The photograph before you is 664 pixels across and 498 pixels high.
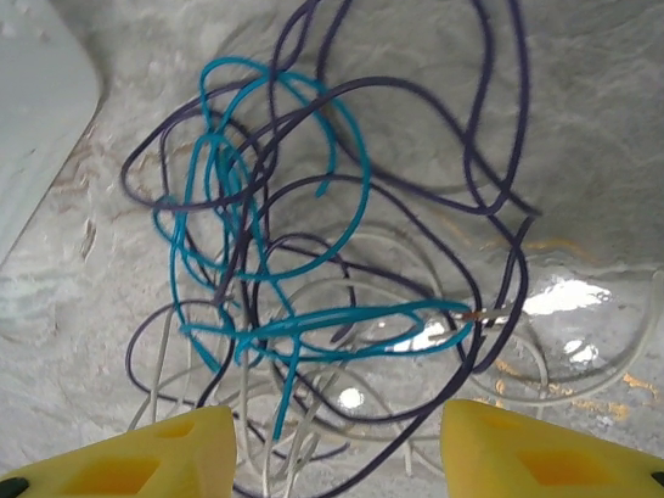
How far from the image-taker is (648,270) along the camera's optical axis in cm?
10.9

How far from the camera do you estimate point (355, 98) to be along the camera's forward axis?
0.416 ft

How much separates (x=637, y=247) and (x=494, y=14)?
6.2cm

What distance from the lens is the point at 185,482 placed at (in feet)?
0.219

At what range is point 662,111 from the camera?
0.315 ft

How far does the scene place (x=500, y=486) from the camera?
0.208 feet

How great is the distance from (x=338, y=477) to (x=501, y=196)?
13.3cm

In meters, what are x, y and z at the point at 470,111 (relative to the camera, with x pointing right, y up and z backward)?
(0.033, 0.033, -0.114)

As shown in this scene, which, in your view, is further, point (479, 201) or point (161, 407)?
point (161, 407)

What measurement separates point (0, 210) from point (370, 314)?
14.0 cm

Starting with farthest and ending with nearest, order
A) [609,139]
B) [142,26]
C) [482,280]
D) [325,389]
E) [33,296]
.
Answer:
[33,296]
[325,389]
[142,26]
[482,280]
[609,139]

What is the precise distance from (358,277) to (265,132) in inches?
2.07

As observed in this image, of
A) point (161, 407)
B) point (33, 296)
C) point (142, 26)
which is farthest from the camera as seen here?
point (33, 296)

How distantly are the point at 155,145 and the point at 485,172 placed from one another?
116 mm

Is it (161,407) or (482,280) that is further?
(161,407)

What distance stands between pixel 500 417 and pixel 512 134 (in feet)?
0.213

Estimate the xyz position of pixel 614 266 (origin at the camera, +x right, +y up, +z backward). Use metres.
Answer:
(0.067, -0.004, -0.112)

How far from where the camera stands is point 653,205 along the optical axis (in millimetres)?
103

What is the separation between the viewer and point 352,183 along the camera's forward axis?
137 mm

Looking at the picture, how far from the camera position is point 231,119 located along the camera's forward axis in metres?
0.148

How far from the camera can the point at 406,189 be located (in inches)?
5.06

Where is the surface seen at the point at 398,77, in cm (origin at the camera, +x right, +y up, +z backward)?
(1.7, 4.3, -11.9)

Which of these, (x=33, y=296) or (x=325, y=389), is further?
(x=33, y=296)
